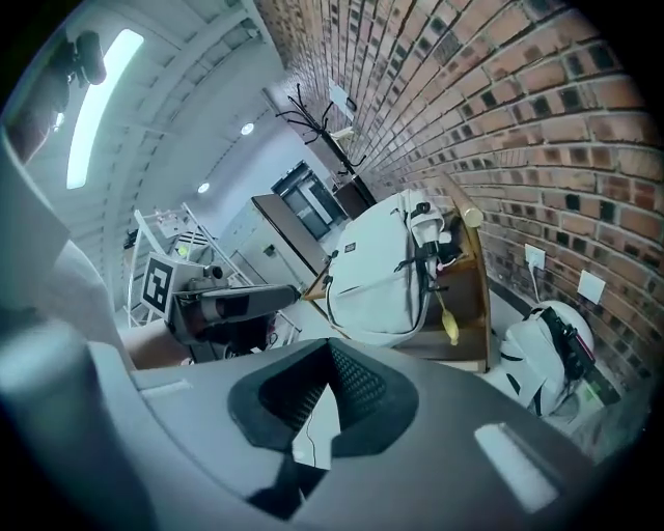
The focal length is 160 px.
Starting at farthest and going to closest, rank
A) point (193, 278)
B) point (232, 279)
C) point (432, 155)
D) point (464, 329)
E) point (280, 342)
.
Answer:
1. point (280, 342)
2. point (232, 279)
3. point (432, 155)
4. point (464, 329)
5. point (193, 278)

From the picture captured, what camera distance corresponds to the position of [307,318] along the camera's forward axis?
196.1cm

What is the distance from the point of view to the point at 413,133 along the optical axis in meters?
0.589

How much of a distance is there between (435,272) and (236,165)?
6.701 metres

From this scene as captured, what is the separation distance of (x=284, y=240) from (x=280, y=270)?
54.5 centimetres

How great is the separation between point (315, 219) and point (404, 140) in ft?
16.423

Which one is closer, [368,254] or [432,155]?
[368,254]

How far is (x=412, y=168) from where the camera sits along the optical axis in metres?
0.839

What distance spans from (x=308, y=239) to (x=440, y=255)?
2.996 m

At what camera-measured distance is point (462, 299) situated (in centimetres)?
40.4

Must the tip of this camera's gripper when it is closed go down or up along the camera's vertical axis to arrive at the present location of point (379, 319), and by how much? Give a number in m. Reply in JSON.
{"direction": "down", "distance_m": 0.079}

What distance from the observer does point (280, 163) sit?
4727mm

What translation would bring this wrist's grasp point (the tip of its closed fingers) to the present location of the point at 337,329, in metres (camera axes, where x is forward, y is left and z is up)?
(0.358, -0.025, -0.152)

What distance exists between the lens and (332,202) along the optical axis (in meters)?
5.300

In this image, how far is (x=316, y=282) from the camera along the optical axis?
0.745 metres

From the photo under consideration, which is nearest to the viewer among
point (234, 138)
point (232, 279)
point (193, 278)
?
point (193, 278)

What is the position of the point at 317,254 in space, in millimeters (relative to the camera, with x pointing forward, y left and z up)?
(3145, 280, 177)

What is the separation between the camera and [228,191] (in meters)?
4.913

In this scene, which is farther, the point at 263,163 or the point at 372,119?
the point at 263,163

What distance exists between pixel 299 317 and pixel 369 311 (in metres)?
1.946

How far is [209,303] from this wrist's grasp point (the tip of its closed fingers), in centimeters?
12.7

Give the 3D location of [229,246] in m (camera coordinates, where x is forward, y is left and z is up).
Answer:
(2.527, 1.839, 0.307)

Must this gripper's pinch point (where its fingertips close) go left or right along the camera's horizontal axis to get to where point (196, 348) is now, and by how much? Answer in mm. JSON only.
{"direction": "left", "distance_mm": 140}

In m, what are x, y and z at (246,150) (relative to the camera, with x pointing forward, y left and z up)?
(4.449, 3.033, 4.000)

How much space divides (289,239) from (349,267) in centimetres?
226.4

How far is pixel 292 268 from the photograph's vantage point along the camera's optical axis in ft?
8.541

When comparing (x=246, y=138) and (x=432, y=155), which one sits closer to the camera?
(x=432, y=155)
